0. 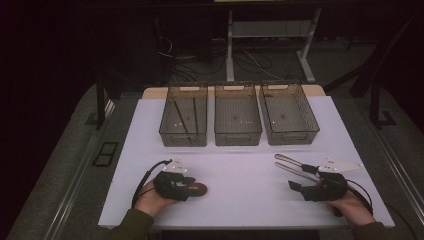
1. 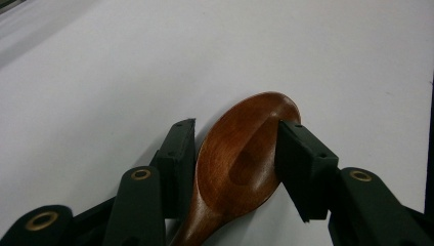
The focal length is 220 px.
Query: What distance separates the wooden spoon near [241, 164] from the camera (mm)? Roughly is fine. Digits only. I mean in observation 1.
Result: 94
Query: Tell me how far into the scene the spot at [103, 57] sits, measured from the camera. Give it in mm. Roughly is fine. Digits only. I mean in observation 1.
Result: 129
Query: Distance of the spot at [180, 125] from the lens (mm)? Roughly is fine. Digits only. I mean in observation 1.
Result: 93
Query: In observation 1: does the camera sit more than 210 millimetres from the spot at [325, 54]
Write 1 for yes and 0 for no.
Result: 0
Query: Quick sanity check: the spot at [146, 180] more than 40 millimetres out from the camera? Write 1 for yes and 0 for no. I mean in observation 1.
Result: 1
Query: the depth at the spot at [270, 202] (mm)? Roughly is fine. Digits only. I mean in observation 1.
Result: 105
